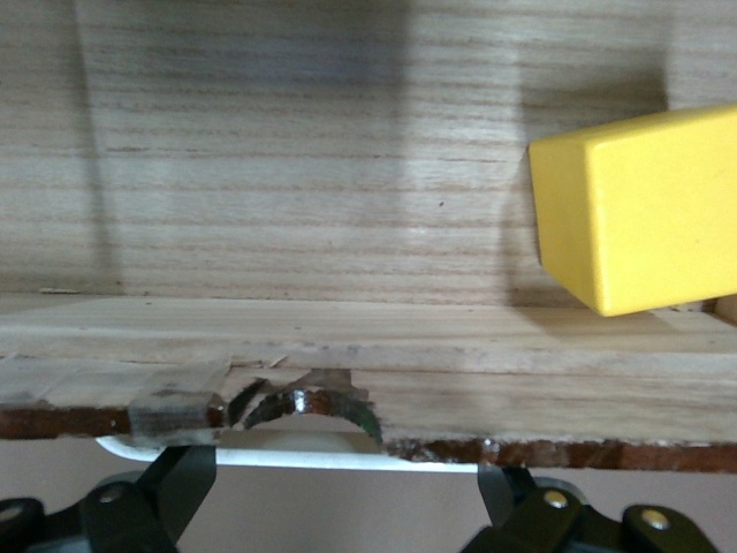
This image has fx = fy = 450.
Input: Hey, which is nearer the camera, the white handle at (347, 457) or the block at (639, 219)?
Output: The block
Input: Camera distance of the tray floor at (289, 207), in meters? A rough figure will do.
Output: 0.16 m
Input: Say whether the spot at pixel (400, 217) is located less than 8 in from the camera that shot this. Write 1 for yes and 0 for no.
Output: 1
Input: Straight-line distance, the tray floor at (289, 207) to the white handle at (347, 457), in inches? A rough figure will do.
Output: 4 in
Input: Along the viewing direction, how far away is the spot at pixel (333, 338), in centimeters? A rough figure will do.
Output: 14 cm
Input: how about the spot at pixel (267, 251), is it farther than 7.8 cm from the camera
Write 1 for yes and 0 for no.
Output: 1
